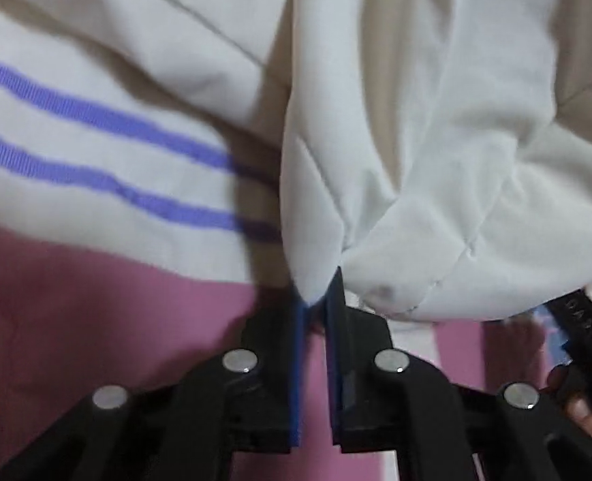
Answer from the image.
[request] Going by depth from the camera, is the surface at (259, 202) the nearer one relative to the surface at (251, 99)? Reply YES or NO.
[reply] NO
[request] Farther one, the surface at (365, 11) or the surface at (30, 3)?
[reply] surface at (365, 11)
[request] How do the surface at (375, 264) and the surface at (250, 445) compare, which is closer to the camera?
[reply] surface at (250, 445)
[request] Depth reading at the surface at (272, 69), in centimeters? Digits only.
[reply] 12.8
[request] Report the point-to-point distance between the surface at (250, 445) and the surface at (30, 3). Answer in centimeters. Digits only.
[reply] 12.8
